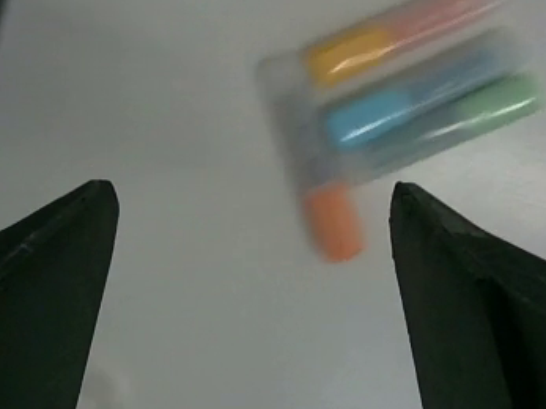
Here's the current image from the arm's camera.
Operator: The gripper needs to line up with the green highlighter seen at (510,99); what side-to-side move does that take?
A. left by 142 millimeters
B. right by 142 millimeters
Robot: B.
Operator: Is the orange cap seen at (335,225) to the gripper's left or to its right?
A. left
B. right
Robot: B.
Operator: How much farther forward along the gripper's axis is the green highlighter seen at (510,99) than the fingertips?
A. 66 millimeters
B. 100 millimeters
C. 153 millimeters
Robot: C.
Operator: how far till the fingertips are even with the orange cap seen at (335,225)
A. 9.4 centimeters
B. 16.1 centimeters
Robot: A.
